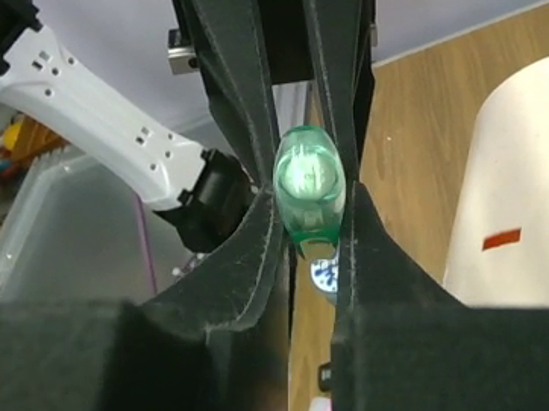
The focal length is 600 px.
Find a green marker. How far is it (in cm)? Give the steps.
Pixel: (311, 181)
Endpoints: (310, 126), (310, 255)
Size in the image = 255 - 126 = 129 px
Real size ≈ 2.6 cm
Depth = focal length · real size / size in the image = 600 · 2.6 / 129 = 12.1 cm
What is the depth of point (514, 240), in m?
0.257
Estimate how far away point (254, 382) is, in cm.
8.6
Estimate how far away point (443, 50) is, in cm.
74.3
